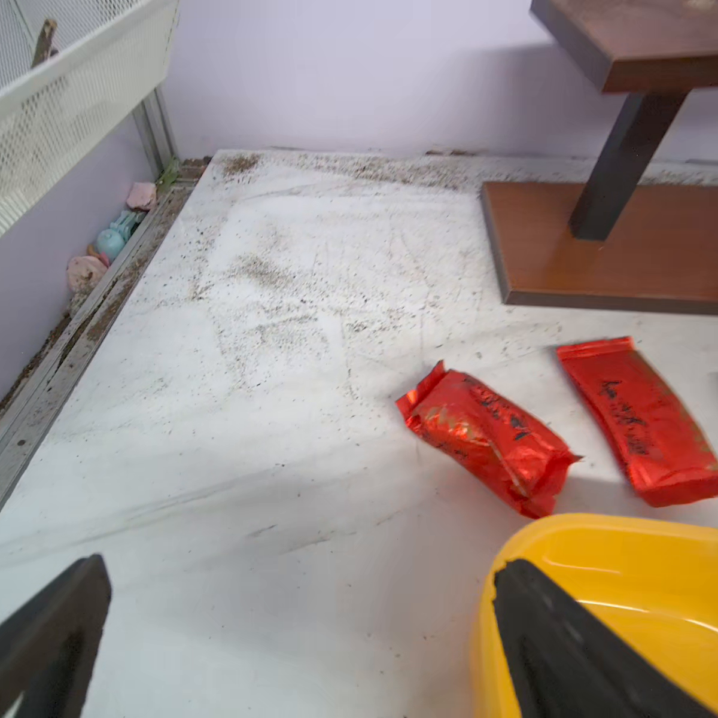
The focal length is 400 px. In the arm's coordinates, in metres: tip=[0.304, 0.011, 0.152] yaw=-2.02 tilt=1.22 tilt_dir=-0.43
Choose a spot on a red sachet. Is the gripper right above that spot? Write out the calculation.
Red sachet: at (458, 414)
Going straight down, the gripper lands at: (322, 669)
Error right in the picture: about 0.083 m
Error up in the picture: about 0.107 m
Picture right, in the arm's axes = (cos(yaw), sin(yaw)) = (cos(-2.02), sin(-2.02)) = (-0.434, -0.901)
Picture up, in the arm's axes = (-sin(yaw), cos(yaw)) = (0.901, -0.434)
Move = error right * picture right + error up * picture up = 0.083 * (-0.434, -0.901) + 0.107 * (0.901, -0.434) = (0.060, -0.121) m
Target = tip + move = (0.304, 0.011) + (0.060, -0.121) = (0.364, -0.110) m
Length of the move = sqrt(0.060^2 + (-0.121)^2) = 0.135 m
Lined up (within 0.02 m)? 0.135 >= 0.02, so no
